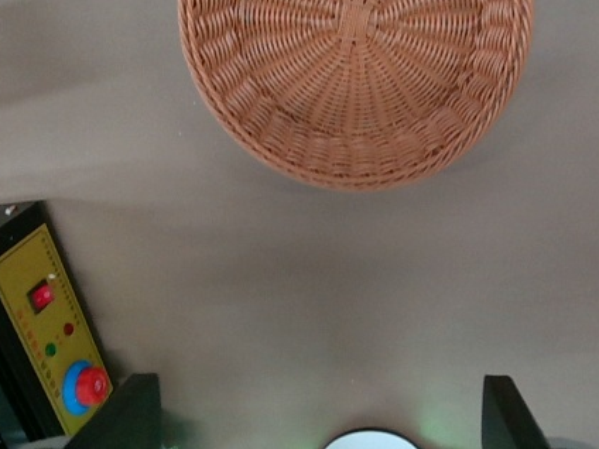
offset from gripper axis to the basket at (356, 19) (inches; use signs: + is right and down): (+0.2, -6.5)
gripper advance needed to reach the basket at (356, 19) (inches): 14.1
